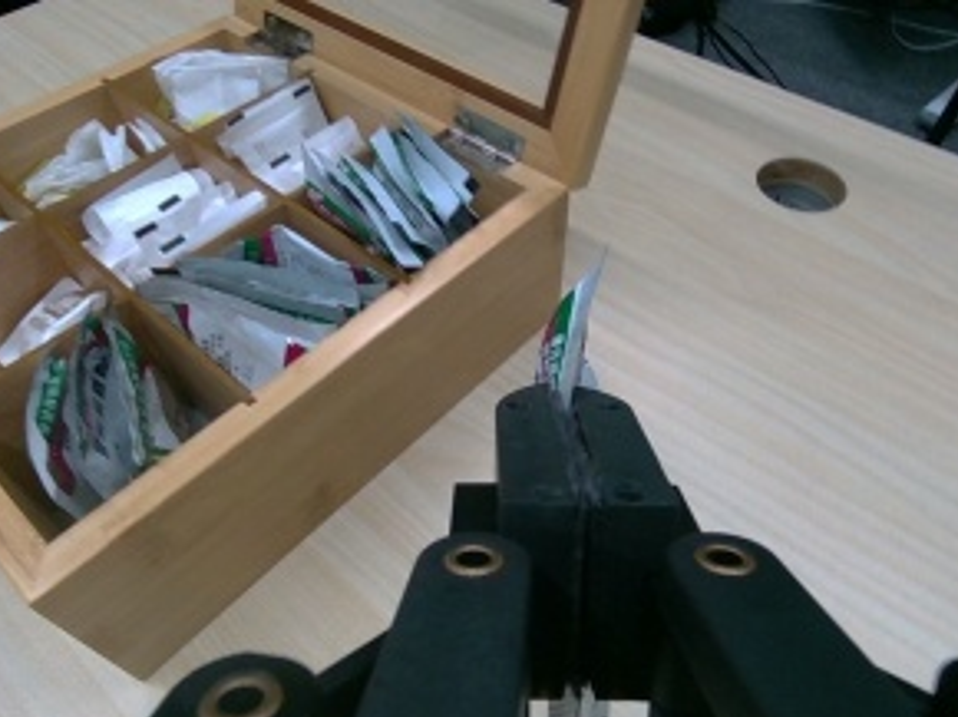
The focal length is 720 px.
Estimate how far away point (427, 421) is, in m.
0.301
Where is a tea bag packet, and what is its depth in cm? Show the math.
Pixel: (209, 80)
Edges: (165, 100), (261, 56)
Size in the image = √((261 - 165)² + (100 - 56)²) = 106 px
True size ≈ 5.0 cm
Depth = focal length × true size / size in the image = 720 × 5.0 / 106 = 34.0 cm
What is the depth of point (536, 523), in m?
0.079
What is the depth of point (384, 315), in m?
0.244
